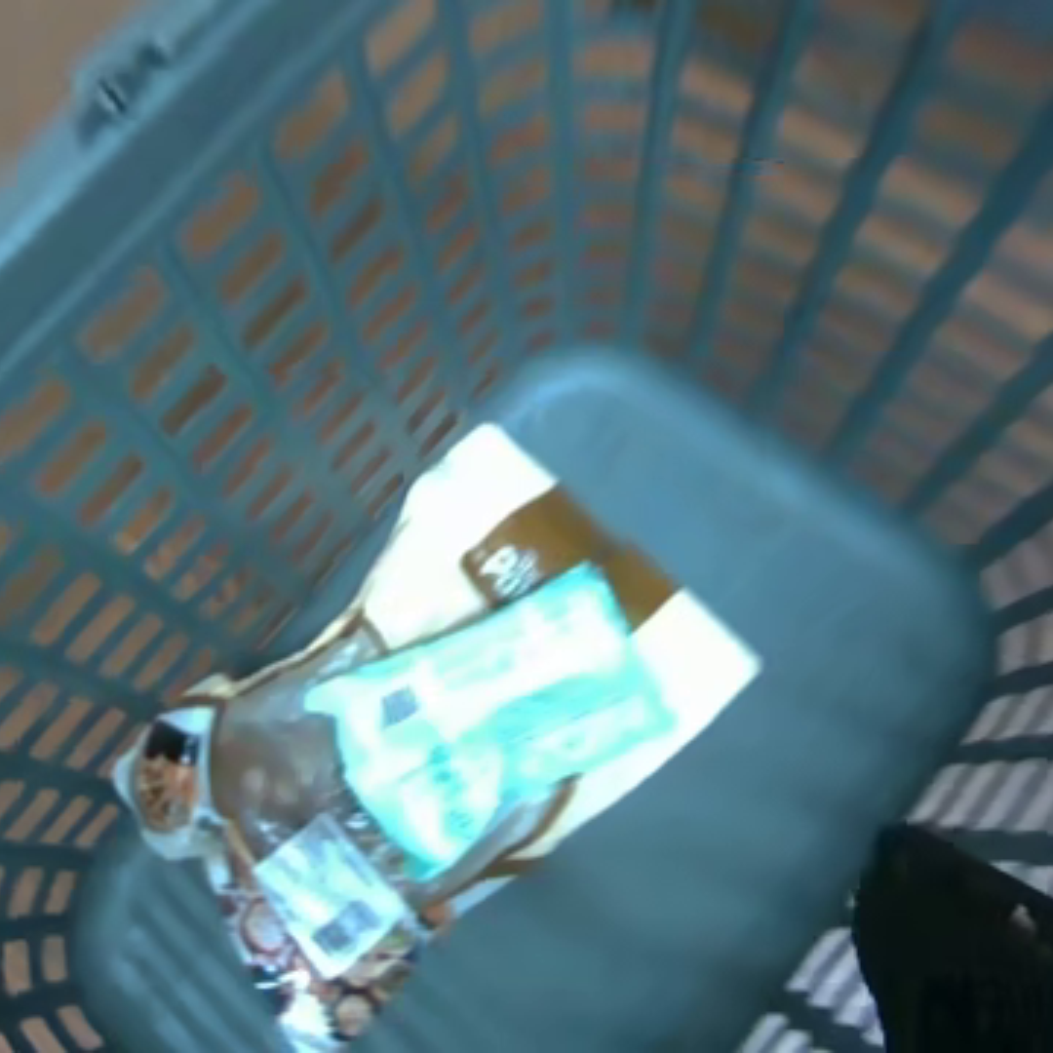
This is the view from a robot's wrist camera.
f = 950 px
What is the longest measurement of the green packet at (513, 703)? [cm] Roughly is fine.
12 cm.

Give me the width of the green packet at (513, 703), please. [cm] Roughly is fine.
7 cm.

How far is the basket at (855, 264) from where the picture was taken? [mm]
299 mm.

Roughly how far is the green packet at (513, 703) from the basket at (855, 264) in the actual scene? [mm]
188 mm.

